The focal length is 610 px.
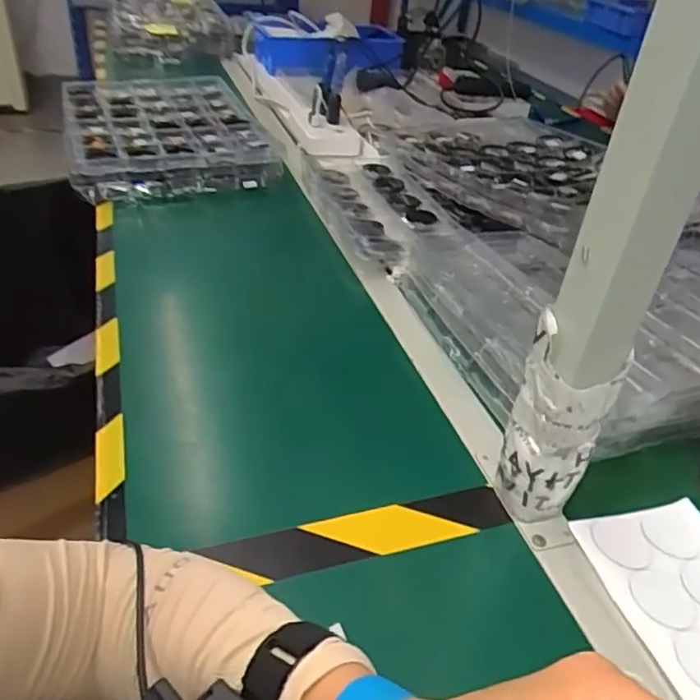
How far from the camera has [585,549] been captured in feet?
1.488

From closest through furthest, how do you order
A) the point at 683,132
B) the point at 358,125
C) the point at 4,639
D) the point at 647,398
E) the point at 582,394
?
the point at 4,639 → the point at 683,132 → the point at 582,394 → the point at 647,398 → the point at 358,125

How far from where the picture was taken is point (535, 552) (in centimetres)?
45.3

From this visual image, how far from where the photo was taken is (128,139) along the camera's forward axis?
0.940 meters

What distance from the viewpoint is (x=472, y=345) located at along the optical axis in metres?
0.584

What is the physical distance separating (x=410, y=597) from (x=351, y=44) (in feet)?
3.932

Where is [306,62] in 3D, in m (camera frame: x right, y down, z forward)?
(-0.097, -0.645, 1.371)

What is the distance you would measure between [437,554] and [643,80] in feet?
1.090

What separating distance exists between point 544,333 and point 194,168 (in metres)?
0.634

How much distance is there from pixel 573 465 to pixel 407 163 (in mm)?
636

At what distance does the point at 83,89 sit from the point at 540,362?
3.360 feet

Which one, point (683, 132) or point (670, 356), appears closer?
point (683, 132)

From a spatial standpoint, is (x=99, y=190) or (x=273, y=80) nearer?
(x=99, y=190)

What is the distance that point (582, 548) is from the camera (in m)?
0.454

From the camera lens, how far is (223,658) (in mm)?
263

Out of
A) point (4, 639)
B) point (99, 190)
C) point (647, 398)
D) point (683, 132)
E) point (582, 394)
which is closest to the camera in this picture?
point (4, 639)

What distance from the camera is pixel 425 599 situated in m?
0.449

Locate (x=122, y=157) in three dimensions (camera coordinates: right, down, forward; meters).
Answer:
(-0.318, -0.269, 0.852)

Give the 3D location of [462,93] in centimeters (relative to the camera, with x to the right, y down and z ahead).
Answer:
(24.7, -56.5, 134.3)

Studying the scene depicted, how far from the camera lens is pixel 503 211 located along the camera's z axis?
782 mm

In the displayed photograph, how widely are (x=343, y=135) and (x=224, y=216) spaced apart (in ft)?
0.903

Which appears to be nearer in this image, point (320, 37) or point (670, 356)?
point (670, 356)

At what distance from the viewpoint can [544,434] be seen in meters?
0.417
